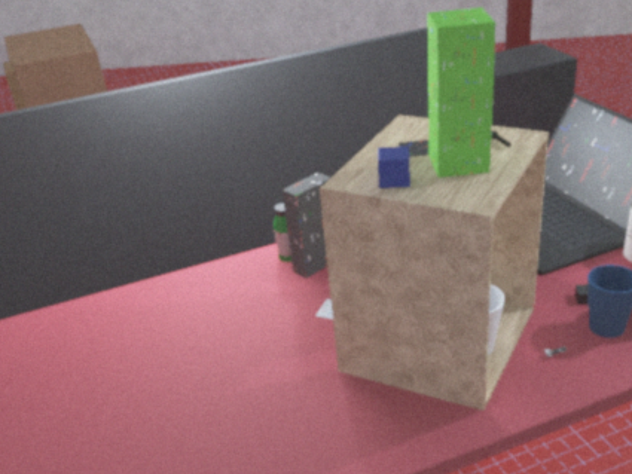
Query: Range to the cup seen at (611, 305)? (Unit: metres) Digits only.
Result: 1.18
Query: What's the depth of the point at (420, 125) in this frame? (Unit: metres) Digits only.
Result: 1.21
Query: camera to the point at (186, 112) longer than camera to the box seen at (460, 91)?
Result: yes
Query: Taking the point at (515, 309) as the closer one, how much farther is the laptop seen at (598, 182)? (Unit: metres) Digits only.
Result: 0.25
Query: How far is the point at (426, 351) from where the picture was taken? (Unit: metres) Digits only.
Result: 1.11
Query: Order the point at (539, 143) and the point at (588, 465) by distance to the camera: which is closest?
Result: point at (539, 143)
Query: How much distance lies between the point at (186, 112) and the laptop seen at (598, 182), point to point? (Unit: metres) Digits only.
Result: 0.90
